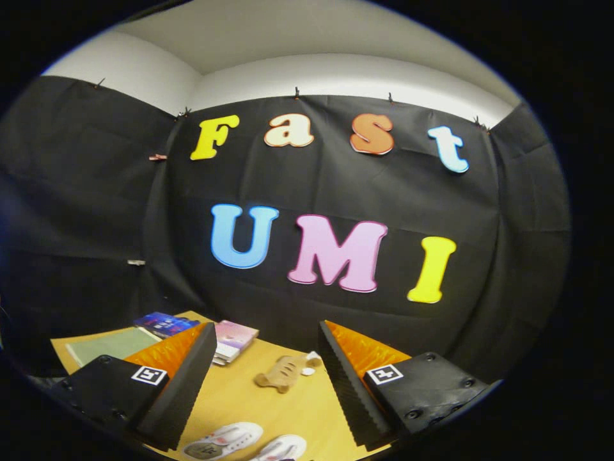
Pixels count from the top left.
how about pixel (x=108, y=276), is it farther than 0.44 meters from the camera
yes
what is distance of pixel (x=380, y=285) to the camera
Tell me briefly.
Approximately 0.805 meters.
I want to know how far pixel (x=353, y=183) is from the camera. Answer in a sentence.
I'd say 0.875 meters.
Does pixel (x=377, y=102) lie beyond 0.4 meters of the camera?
yes
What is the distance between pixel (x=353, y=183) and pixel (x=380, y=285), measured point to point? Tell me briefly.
Just about 0.498 meters.
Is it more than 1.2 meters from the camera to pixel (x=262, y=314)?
no
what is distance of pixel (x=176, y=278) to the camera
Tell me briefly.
About 1.045 meters from the camera.
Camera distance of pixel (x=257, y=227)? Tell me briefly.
0.939 meters from the camera.
